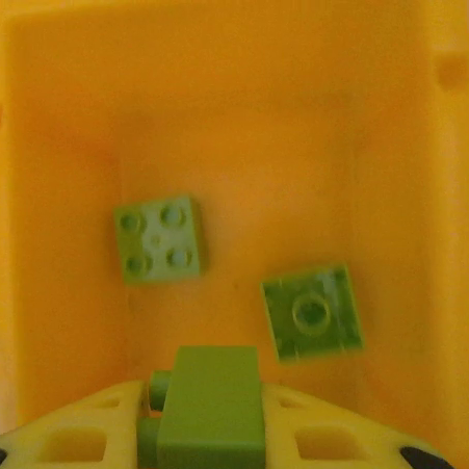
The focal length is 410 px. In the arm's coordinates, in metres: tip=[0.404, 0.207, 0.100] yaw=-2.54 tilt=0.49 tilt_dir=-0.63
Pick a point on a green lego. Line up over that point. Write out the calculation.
Green lego: pixel (212, 421)
Going straight down, the gripper lands at: (200, 405)
Error right in the picture ≈ 0.006 m
Error up in the picture ≈ 0.005 m, ignoring height (the point only appears below the landing spot because of the viewpoint)
Picture right, in the arm's axes = (cos(yaw), sin(yaw)) = (cos(-2.54), sin(-2.54)) = (-0.824, -0.566)
Picture up, in the arm's axes = (-sin(yaw), cos(yaw)) = (0.566, -0.824)
Move = error right * picture right + error up * picture up = 0.006 * (-0.824, -0.566) + 0.005 * (0.566, -0.824) = (-0.002, -0.008) m
Goal = tip + move = (0.404, 0.207) + (-0.002, -0.008) = (0.402, 0.199) m
Distance to move = sqrt((-0.002)^2 + (-0.008)^2) = 0.008 m
Lined up already (within 0.02 m)? 0.008 < 0.02, so yes
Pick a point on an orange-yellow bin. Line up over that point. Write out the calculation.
Orange-yellow bin: pixel (53, 156)
Going straight down, the gripper lands at: (200, 405)
Error right in the picture ≈ -0.050 m
Error up in the picture ≈ 0.066 m
Picture right, in the arm's axes = (cos(yaw), sin(yaw)) = (cos(-2.54), sin(-2.54)) = (-0.824, -0.566)
Picture up, in the arm's axes = (-sin(yaw), cos(yaw)) = (0.566, -0.824)
Move = error right * picture right + error up * picture up = -0.050 * (-0.824, -0.566) + 0.066 * (0.566, -0.824) = (0.079, -0.026) m
Goal = tip + move = (0.404, 0.207) + (0.079, -0.026) = (0.483, 0.181) m
Distance to move = sqrt(0.079^2 + (-0.026)^2) = 0.083 m
Lined up already (within 0.02 m)? 0.083 >= 0.02, so no
